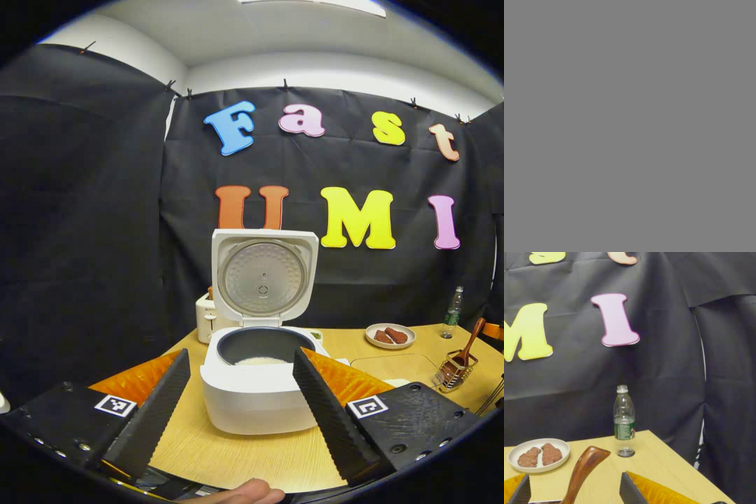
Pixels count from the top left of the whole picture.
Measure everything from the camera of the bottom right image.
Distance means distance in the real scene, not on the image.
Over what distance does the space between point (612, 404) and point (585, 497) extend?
0.49 meters

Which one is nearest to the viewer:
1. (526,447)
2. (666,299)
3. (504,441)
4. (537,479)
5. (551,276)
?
(537,479)

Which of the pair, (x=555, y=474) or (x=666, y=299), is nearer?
(x=555, y=474)

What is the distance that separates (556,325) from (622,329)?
0.28 m

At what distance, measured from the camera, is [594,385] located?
0.73m

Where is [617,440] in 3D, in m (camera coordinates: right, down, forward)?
(-0.031, 0.206, 0.507)

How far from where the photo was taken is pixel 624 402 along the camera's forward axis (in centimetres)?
50.0

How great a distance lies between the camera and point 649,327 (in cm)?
82.9

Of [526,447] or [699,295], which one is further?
[699,295]

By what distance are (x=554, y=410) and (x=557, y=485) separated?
397 millimetres

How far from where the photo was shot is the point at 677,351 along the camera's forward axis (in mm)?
862

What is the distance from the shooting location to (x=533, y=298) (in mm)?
674

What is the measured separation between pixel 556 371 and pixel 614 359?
24.9 centimetres

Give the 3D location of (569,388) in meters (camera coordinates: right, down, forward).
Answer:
(-0.243, 0.046, 0.697)

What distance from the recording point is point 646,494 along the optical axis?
100mm

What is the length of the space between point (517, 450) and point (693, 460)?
958 mm

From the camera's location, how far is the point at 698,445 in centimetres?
94.0

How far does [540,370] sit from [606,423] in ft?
1.25

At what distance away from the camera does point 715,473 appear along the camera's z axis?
790mm

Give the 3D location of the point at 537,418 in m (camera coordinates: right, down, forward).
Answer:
(-0.371, 0.183, 0.647)

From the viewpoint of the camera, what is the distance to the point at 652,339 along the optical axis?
2.725 feet

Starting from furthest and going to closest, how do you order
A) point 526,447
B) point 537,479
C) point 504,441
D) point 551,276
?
point 551,276 → point 504,441 → point 526,447 → point 537,479
